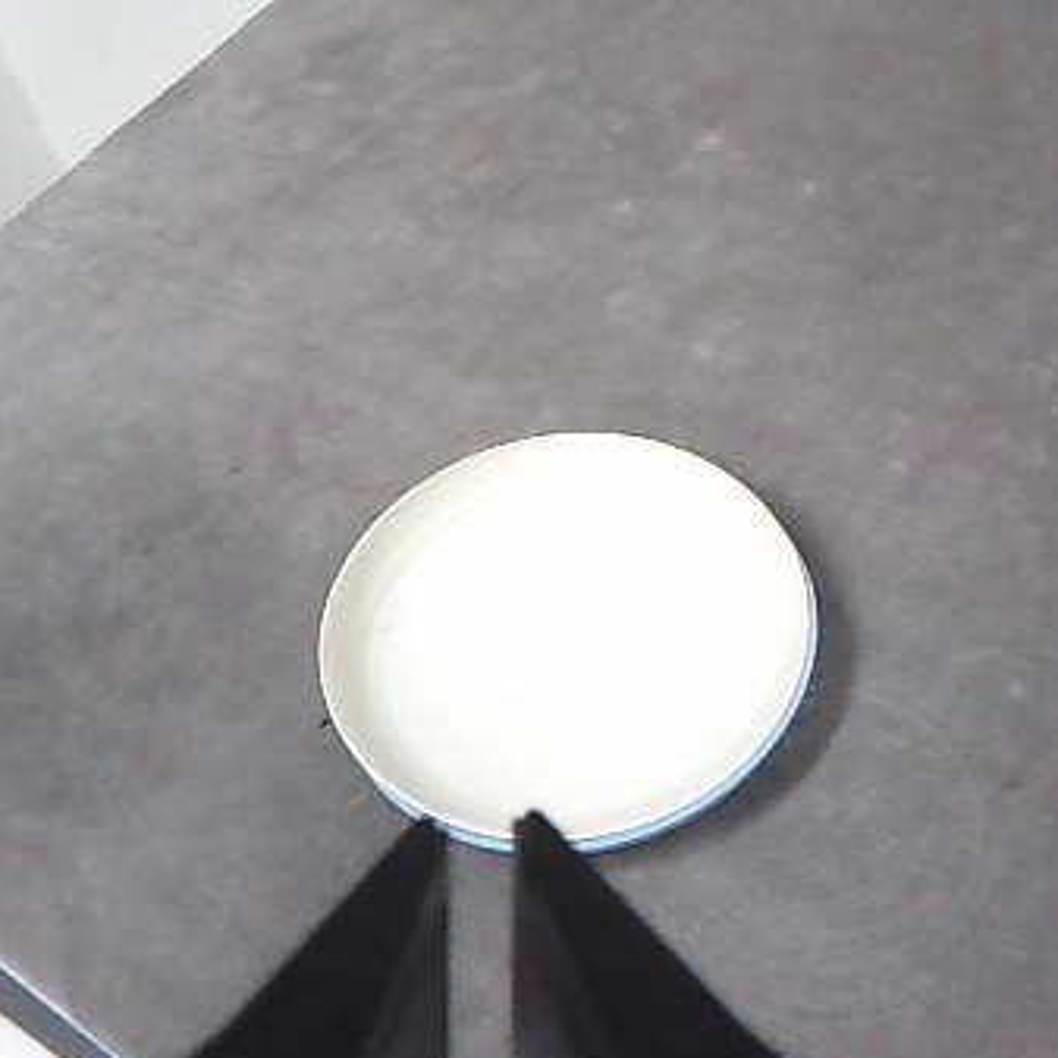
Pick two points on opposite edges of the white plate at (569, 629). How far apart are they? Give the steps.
Physical size ~ 20.6 cm
Edge pixels: (321, 642), (814, 642)
Size in the image = 814 - 321 = 493 px
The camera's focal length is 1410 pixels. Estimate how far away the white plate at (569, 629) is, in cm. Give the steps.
Distance from the camera = focal length * physical size / size in the image = 1410 * 20.6 / 493 = 58.9 cm
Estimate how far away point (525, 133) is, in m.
0.866
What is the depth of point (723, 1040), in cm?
8.4
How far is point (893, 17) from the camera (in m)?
0.848
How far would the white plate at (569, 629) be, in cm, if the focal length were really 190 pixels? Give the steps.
Distance from the camera = focal length * physical size / size in the image = 190 * 20.6 / 493 = 7.9 cm
